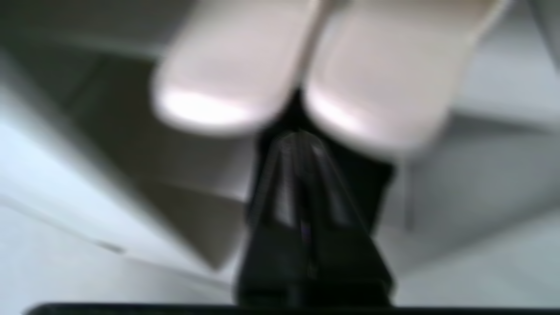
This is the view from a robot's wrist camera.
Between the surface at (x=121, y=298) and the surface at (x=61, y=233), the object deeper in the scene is the surface at (x=61, y=233).
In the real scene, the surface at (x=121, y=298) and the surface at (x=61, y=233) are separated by 24.5 centimeters, point to point.
